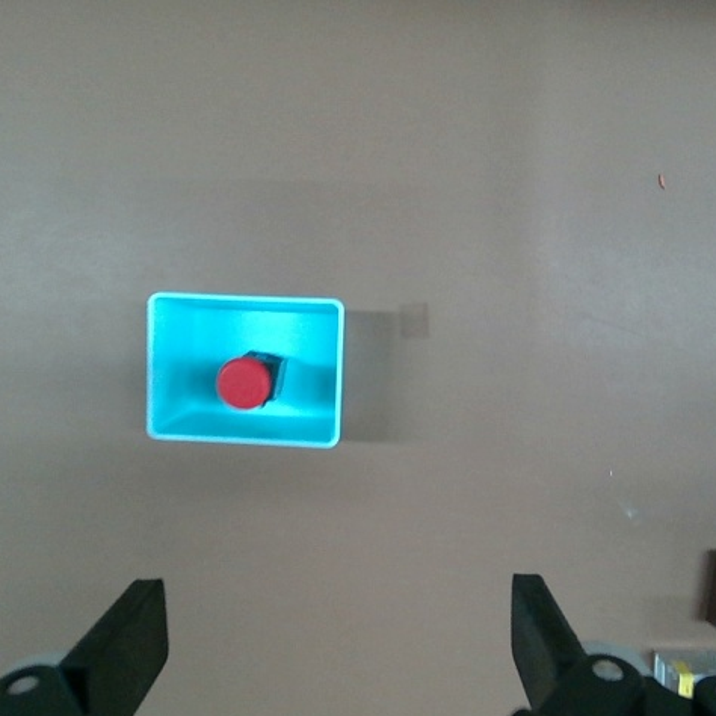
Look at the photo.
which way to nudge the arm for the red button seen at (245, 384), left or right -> left
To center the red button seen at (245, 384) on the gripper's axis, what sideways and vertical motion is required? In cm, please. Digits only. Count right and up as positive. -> [-8.7, 2.8]
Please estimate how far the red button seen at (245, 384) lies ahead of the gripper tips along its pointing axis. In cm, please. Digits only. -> 26.4
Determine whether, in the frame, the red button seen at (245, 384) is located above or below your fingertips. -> above
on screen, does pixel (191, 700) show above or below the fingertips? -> below
